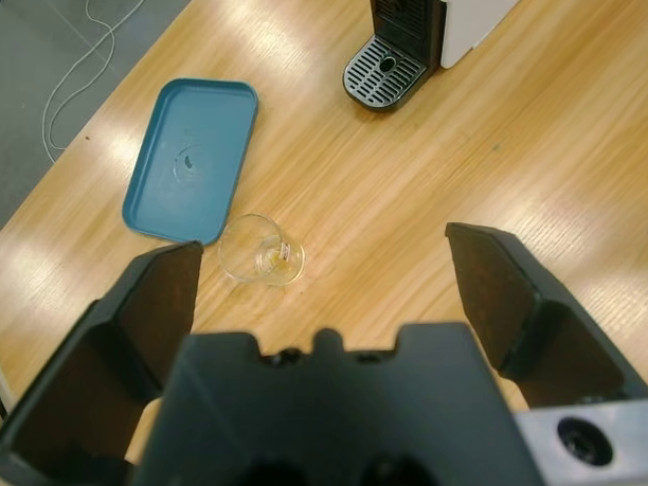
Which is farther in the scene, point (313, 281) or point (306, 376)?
point (313, 281)

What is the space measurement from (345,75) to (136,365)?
0.40 metres

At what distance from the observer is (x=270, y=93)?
0.45 meters

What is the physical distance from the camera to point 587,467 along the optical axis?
40mm

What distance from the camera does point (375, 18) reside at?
1.231 ft

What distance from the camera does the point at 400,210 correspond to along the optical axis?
372mm

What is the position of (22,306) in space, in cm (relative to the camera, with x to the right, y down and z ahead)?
(-48.8, 10.3, 49.7)

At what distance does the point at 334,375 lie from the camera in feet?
0.16

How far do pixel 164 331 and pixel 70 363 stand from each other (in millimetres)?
28

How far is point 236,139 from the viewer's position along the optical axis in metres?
0.45

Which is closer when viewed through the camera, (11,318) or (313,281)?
(313,281)

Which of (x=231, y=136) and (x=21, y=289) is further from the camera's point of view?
(x=21, y=289)

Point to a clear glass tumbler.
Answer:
[259, 251]

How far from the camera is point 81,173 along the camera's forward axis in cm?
51.7

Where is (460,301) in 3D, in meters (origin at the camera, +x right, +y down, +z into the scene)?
(0.147, 0.063, 0.336)

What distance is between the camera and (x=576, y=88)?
1.142ft

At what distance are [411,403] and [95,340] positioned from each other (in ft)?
0.22

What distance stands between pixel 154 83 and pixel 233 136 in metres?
0.18
